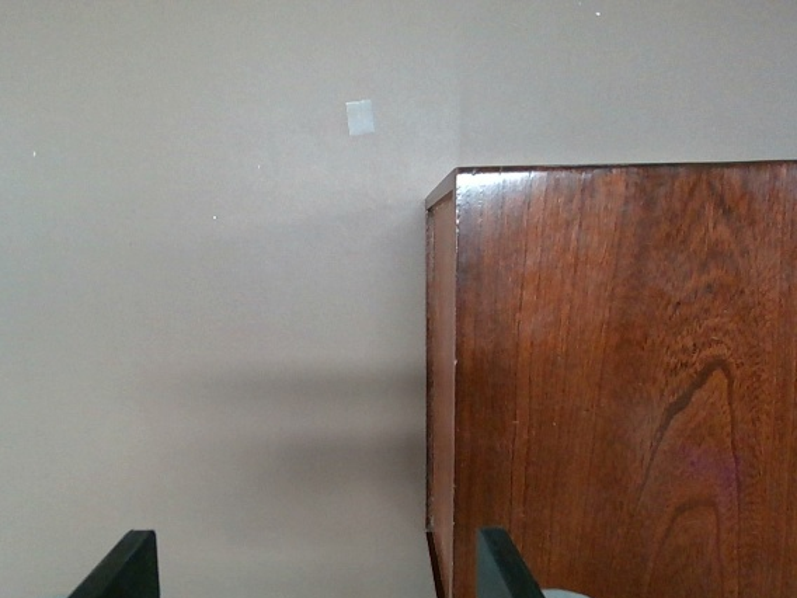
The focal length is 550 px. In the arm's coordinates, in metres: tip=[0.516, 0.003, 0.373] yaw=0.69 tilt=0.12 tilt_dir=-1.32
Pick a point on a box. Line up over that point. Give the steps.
Box: at (615, 423)
Going straight down, the gripper lands at: (361, 331)
Error right in the image ≈ 0.161 m
Error up in the image ≈ -0.022 m
Image right, in the arm's axes = (cos(yaw), sin(yaw)) = (cos(0.69), sin(0.69)) = (0.771, 0.637)
Image up, in the arm's axes = (-sin(yaw), cos(yaw)) = (-0.637, 0.771)
Move = error right × image right + error up × image up = 0.161 × (0.771, 0.637) + (-0.022) × (-0.637, 0.771) = (0.138, 0.086) m
Goal = tip + move = (0.516, 0.003) + (0.138, 0.086) = (0.654, 0.089) m
Distance to move = √(0.138² + 0.086²) = 0.163 m
Lined up before the move (within 0.02 m)? 0.163 ≥ 0.02, so no
